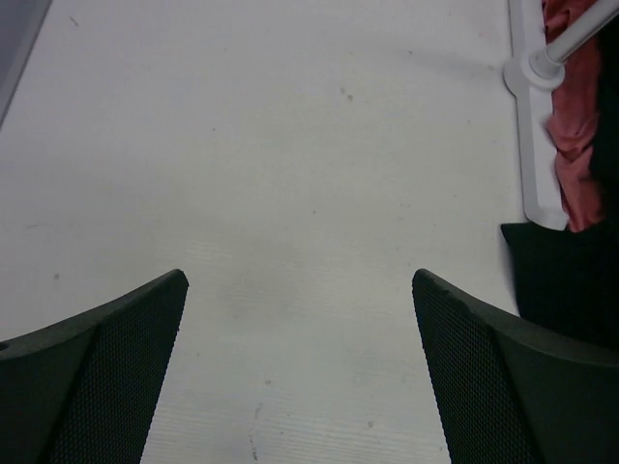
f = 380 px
The depth of the surface at (x=451, y=311) is 11cm.
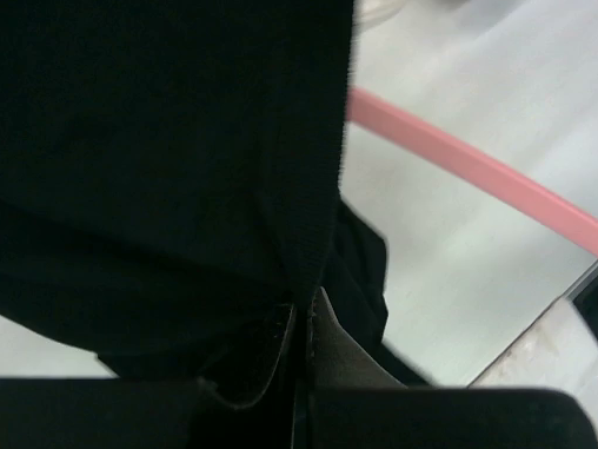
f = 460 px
The depth of the surface at (x=529, y=294) is 45cm.
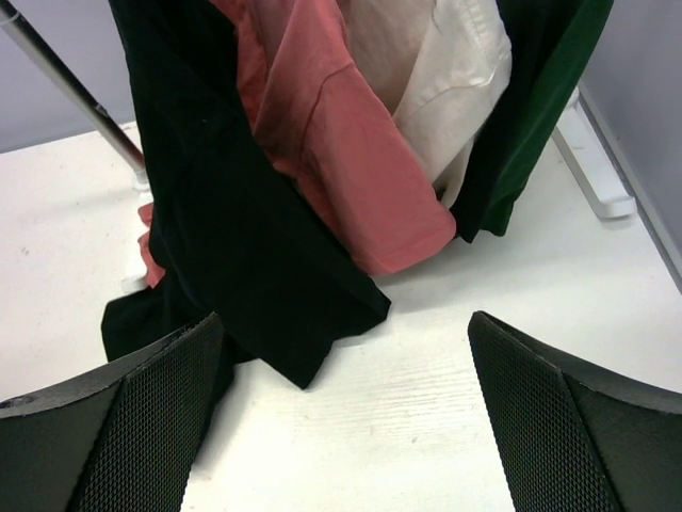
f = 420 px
The depth of the surface at (x=572, y=178) is 47cm.
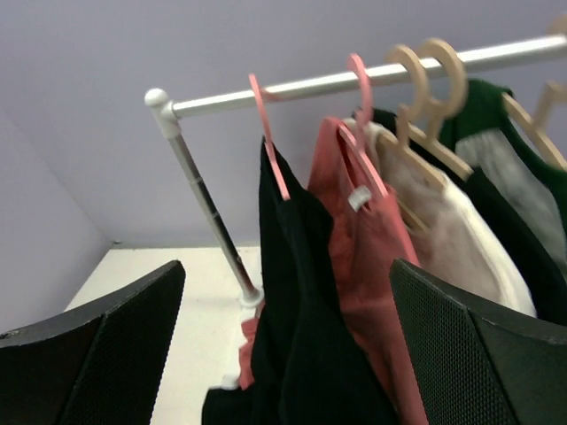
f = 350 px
The depth of the surface at (x=58, y=17) is 63cm.
